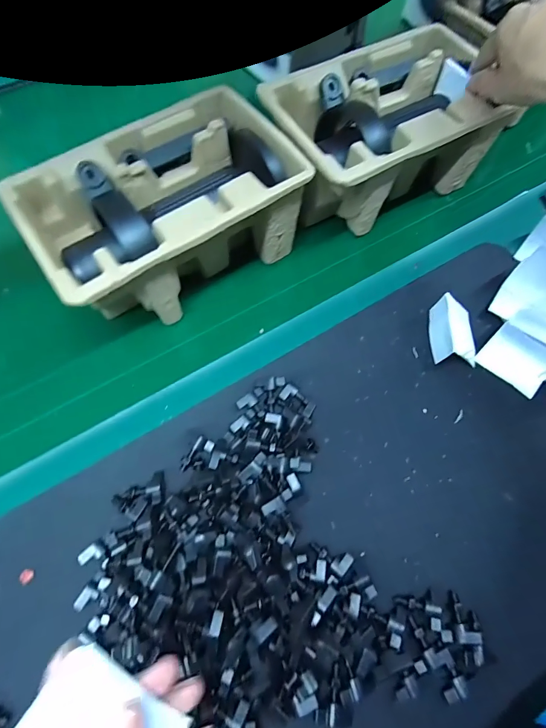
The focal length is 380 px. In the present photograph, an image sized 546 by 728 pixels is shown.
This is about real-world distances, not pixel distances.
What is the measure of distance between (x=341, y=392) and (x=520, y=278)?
211 millimetres

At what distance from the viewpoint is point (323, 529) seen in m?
0.298

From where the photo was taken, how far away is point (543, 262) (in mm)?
355

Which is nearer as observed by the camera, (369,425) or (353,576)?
(353,576)

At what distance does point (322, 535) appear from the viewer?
29.6 cm

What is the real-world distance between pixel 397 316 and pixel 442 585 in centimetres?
23.2

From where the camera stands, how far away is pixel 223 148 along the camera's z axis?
0.356m

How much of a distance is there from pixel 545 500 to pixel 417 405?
0.124m

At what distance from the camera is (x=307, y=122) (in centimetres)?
38.8

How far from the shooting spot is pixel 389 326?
0.366 metres

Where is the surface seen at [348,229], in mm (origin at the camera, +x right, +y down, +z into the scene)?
(86, -153, 427)

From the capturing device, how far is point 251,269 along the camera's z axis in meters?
0.408

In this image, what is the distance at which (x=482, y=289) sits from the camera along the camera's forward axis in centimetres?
38.3

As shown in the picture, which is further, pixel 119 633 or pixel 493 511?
pixel 493 511

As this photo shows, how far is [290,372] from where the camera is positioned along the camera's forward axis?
0.345 meters

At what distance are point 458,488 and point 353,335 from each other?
0.160 m

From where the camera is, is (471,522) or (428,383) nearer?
(471,522)

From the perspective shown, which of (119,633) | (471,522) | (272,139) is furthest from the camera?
(272,139)

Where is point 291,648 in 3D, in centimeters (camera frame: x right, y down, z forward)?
(1.2, 18.9, 24.9)

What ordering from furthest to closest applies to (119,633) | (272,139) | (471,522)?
(272,139)
(471,522)
(119,633)

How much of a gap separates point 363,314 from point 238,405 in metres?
0.154

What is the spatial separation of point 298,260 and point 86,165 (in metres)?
0.215

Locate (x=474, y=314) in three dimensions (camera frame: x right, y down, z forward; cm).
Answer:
(20.0, -5.0, 37.3)
